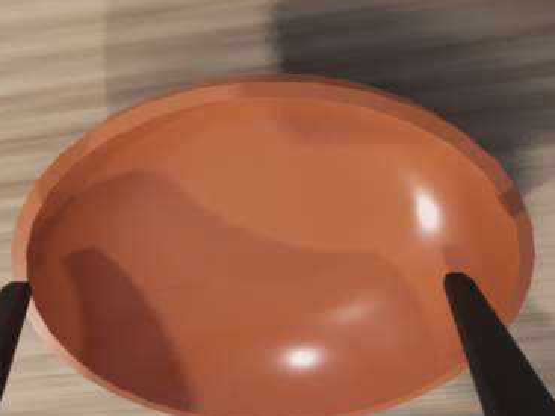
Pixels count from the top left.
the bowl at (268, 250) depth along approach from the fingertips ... 1.2 in.
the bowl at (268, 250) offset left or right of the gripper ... Right by 0.3 in.
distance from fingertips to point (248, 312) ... 2.1 in.
